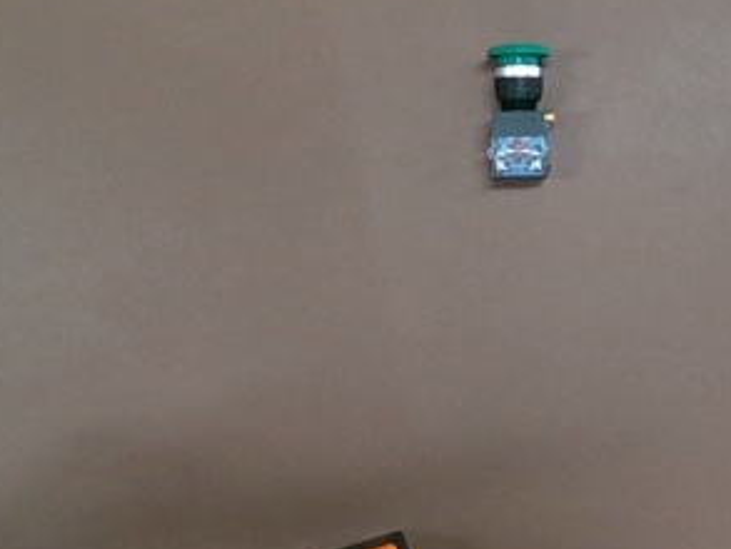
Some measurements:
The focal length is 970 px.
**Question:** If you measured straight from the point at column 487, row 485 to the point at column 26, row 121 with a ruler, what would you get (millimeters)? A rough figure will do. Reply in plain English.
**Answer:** Roughly 381 mm.

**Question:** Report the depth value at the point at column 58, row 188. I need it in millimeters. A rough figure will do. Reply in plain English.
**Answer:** Its depth is about 673 mm.

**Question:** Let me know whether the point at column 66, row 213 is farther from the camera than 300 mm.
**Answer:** Yes.

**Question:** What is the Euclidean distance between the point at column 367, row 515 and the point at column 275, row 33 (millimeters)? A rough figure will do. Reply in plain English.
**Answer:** Around 314 mm.

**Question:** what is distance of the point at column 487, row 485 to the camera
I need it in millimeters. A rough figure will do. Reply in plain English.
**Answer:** Depth: 620 mm.

